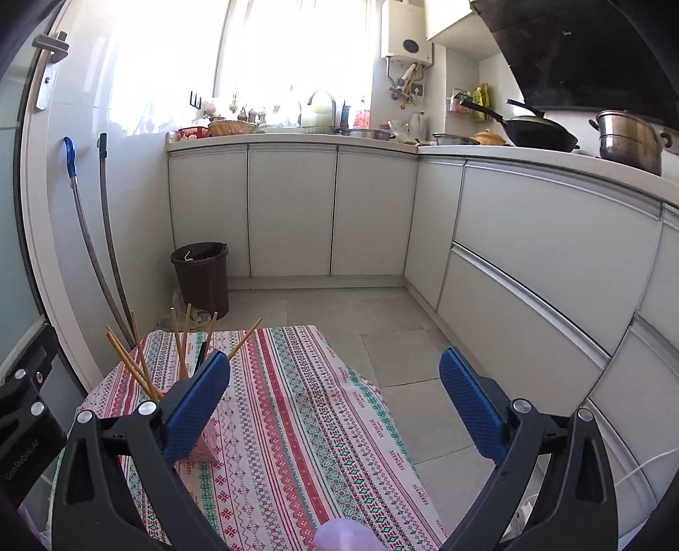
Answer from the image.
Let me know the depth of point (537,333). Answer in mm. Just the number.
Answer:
513
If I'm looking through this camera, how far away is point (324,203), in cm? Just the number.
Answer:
114.8
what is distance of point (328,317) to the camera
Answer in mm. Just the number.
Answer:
1137
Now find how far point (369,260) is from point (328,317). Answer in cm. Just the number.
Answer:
37.5
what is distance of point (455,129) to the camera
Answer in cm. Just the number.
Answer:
125.4
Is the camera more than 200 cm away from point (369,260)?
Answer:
nope
